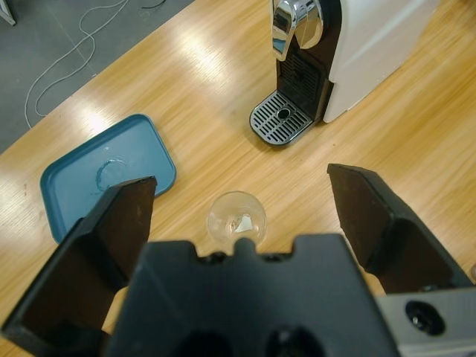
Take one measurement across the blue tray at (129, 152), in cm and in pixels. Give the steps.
Actual size ≈ 23.9 cm
Edges: (44, 205), (164, 145)
Size in the image = √((164 - 44)² + (205 - 145)²) = 134 px
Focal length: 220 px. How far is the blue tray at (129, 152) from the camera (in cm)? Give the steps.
Depth = focal length × actual size / size in the image = 220 × 23.9 / 134 = 39.2 cm
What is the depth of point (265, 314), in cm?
4.2
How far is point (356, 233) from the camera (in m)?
0.094
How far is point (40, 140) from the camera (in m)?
0.445
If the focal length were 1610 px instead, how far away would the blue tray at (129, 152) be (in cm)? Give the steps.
Depth = focal length × actual size / size in the image = 1610 × 23.9 / 134 = 287.2 cm
